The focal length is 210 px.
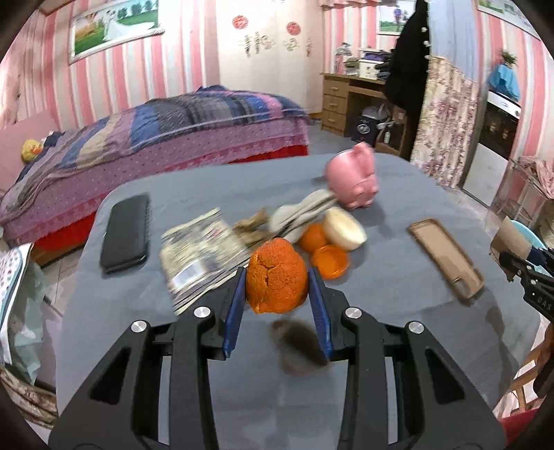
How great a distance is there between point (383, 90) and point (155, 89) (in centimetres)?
262.7

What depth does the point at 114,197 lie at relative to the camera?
33.6cm

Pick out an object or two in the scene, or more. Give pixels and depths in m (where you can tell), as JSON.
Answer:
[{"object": "black phone", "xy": [126, 239], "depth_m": 0.246}, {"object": "crumpled printed wrapper", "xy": [204, 256], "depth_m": 0.214}, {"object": "patterned bag", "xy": [14, 298]}, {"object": "brown phone case", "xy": [447, 256], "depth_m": 0.235}, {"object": "grey table", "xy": [407, 300], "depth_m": 0.195}, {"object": "bed", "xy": [156, 138], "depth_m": 0.842}]

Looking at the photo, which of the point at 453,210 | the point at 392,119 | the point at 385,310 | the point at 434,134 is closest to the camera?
the point at 385,310

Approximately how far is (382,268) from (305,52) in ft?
10.180

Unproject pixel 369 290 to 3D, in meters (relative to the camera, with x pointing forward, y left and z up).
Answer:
(0.210, -0.102, -0.077)

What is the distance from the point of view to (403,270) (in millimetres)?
228

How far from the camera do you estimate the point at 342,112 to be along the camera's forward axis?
209.0 centimetres

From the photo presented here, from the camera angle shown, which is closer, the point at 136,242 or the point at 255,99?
the point at 136,242

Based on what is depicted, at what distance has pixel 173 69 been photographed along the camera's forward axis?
2023mm

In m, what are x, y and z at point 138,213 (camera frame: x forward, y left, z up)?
(0.288, 0.219, 0.012)

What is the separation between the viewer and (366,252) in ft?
0.831

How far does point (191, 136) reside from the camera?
3.056 ft

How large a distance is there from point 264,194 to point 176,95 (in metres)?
2.838

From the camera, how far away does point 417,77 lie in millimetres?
1075

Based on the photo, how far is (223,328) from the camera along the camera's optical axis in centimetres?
6.8

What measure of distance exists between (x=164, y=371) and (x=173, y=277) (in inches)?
4.15

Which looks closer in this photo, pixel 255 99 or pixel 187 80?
pixel 255 99
